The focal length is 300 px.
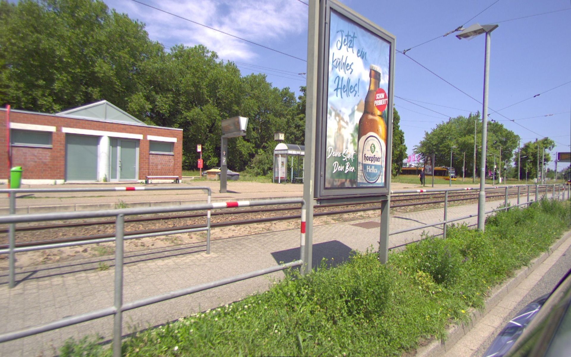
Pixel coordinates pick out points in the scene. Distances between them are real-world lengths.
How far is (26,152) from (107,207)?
8834mm

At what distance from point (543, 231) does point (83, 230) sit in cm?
1006

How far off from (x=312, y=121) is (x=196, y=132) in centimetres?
4835

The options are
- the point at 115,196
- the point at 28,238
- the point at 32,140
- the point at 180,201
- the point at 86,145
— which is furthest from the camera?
the point at 86,145

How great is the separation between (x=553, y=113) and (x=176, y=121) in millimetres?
47911

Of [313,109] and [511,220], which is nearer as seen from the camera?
[313,109]

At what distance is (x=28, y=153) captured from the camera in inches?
552

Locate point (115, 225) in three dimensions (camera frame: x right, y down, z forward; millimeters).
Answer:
(-3892, 1127, 6900)

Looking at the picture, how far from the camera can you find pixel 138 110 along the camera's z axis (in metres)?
44.8

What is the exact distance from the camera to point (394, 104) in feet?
11.7

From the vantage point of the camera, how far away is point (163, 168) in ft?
59.1

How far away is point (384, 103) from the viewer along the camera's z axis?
3562mm

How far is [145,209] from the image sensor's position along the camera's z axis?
888 centimetres

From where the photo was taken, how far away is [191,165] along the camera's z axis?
2074 inches

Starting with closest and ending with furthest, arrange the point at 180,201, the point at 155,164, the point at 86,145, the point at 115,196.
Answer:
the point at 180,201
the point at 115,196
the point at 86,145
the point at 155,164

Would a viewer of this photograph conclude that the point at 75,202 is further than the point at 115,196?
No

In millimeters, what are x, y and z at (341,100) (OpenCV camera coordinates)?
(612, -736, 3018)

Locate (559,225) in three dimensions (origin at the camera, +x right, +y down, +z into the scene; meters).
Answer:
(7.29, 1.26, 7.73)

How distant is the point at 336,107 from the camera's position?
299cm

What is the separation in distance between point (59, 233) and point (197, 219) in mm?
3035

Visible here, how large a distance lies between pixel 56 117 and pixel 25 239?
1176 cm

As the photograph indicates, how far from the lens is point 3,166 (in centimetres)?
1335

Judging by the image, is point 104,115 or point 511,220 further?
point 104,115
